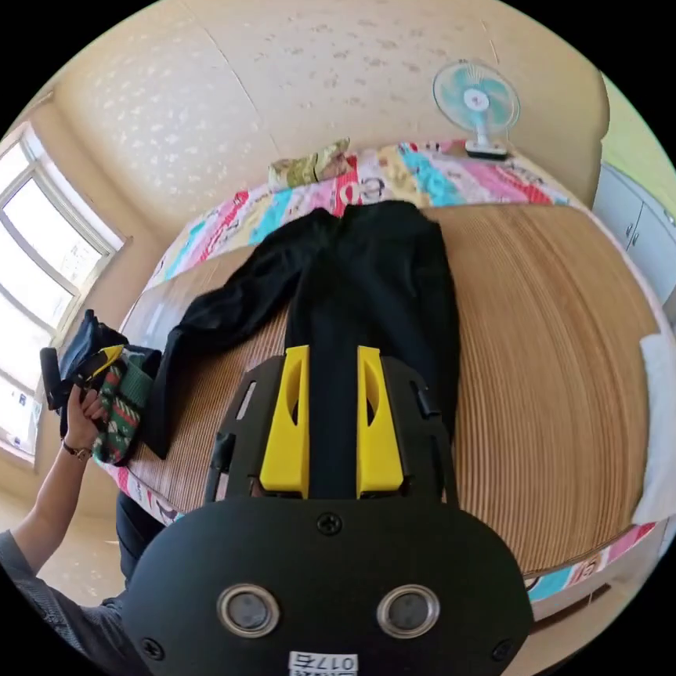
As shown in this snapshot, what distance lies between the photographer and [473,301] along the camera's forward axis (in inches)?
14.08

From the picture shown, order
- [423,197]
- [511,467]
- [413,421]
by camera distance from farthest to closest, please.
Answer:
[423,197], [511,467], [413,421]

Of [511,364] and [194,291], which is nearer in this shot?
[511,364]

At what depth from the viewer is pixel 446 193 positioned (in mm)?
575

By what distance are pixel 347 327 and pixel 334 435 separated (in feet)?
0.62

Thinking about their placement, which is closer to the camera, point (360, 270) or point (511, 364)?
point (511, 364)

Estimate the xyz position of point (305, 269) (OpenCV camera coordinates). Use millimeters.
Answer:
(-73, -156, 480)

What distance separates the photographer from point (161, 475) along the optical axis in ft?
1.11

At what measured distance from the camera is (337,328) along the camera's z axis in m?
0.40

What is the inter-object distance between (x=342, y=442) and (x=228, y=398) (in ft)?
0.85

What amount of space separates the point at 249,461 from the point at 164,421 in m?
0.53

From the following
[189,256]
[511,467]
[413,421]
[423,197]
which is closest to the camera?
[413,421]

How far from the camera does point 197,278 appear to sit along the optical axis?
748 millimetres

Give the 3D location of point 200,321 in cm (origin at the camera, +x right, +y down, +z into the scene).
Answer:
(-33.7, -4.5, 47.3)

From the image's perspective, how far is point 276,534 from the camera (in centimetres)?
3.7

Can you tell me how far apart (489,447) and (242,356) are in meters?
0.48

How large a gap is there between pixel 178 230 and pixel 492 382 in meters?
2.14

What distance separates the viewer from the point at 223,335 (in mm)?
472

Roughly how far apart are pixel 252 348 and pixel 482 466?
470 mm

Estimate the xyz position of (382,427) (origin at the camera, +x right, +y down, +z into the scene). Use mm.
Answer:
(16, 32, 73)

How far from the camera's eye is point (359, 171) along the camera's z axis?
85.1cm

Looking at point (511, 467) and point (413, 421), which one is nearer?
point (413, 421)

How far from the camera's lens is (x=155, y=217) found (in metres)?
1.28
